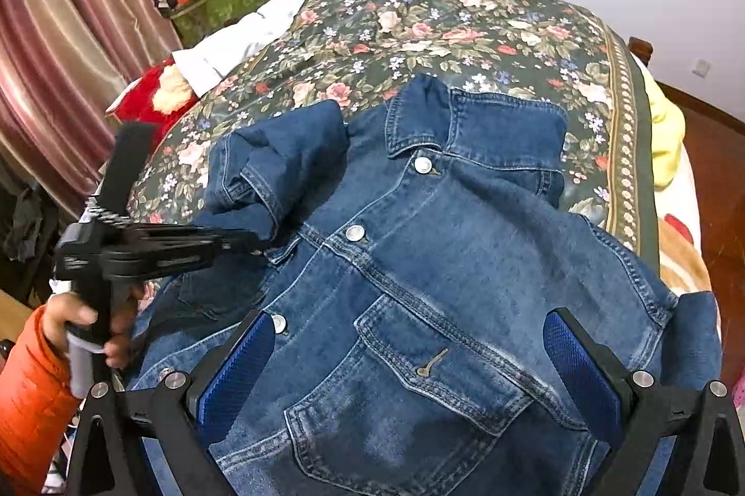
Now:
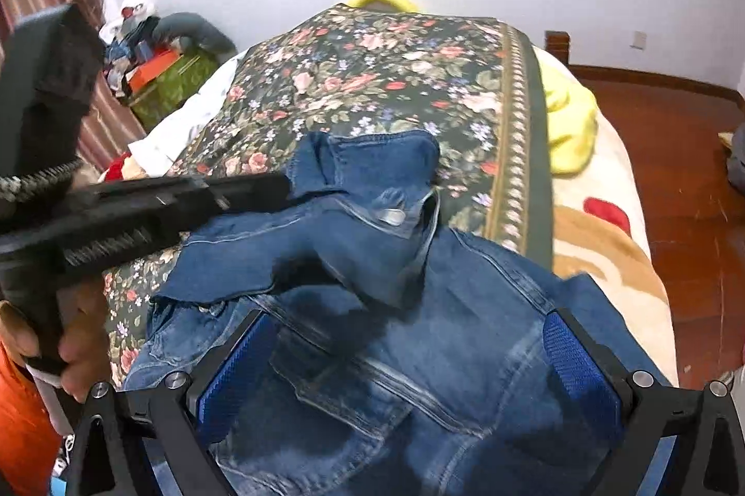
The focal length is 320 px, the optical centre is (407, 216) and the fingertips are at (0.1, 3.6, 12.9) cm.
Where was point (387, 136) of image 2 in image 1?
[518, 100]
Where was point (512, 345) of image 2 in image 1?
[630, 346]
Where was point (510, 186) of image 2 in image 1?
[622, 187]
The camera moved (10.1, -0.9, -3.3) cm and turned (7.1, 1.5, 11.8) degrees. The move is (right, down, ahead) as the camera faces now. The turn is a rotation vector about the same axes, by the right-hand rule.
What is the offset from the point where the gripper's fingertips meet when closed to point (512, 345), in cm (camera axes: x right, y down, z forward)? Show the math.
Match in image 1: (630, 346)
Lens distortion: too large to triangulate
Depth ≈ 19.9 cm
Right of the camera ≈ 7.2 cm
Down from the camera ≈ 8.8 cm
From the fingertips = (right, down, depth) - fingertips = (7.2, 8.8, 19.9) - (0.1, 3.6, 12.9) = (7.1, 5.2, 7.0) cm
If I closed now, would that point be between the fingertips? no
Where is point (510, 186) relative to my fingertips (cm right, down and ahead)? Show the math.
Match in image 1: (622, 187)
Lens distortion: too large to triangulate
Depth ≈ 32.4 cm
Right of the camera ≈ 10.8 cm
Down from the camera ≈ -3.2 cm
From the fingertips = (right, down, depth) - fingertips = (10.8, -3.2, 32.4) - (0.1, 3.6, 12.9) = (10.7, -6.8, 19.5) cm
If I closed now, would that point be between the fingertips? no
